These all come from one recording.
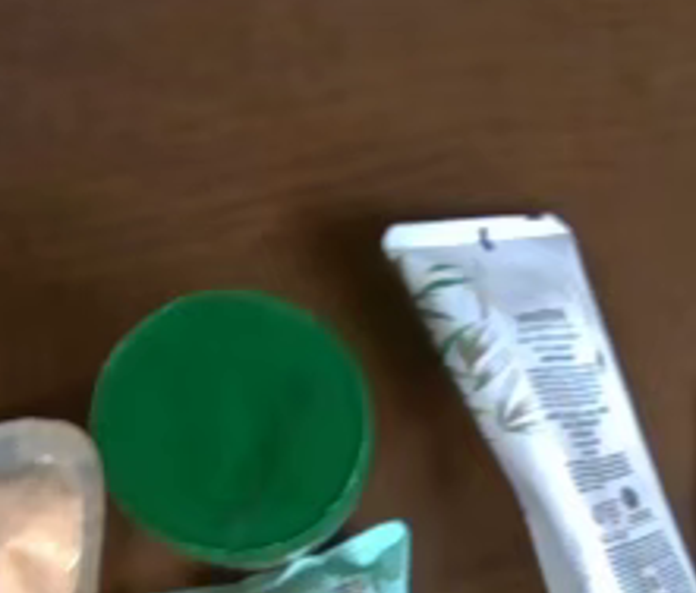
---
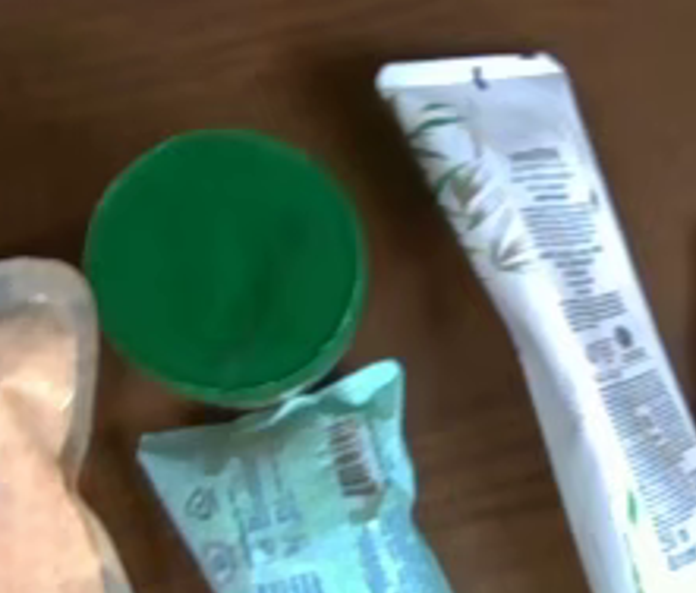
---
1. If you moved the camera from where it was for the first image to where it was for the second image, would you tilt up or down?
Down.
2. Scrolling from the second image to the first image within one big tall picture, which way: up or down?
Up.
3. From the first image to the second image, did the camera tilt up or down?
Down.
